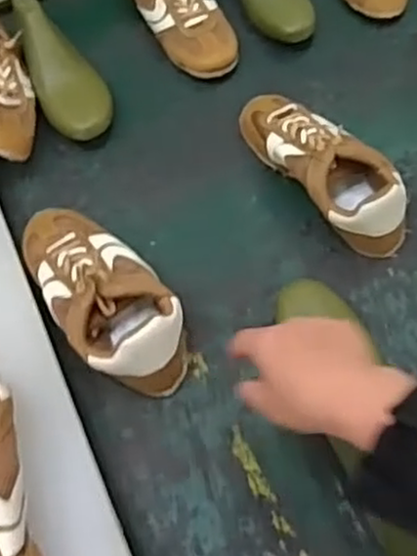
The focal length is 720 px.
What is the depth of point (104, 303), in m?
0.633
